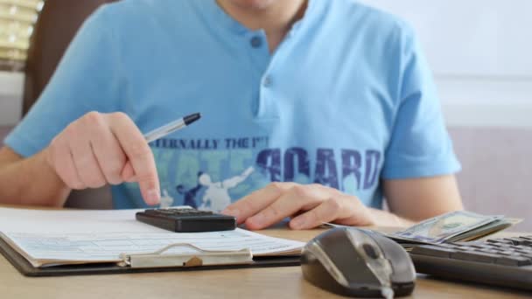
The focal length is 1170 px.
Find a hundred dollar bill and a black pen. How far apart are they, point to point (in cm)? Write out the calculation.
Hundred dollar bill: at (444, 227), depth ≈ 121.2 cm
Black pen: at (171, 127), depth ≈ 135.9 cm
Offset across the image ≈ 31.2 cm
Depth offset = 135.9 - 121.2 = 14.7 cm
Distance = √(offset across the image² + depth offset²) = √(31.2² + 14.7²) = 34.5 cm
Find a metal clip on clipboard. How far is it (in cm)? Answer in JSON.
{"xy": [185, 257], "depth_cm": 102.0}
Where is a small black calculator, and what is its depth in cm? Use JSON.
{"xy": [186, 219], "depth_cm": 117.0}
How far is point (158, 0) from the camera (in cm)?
180.5
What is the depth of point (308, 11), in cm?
179.4
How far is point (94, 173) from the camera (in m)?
1.346
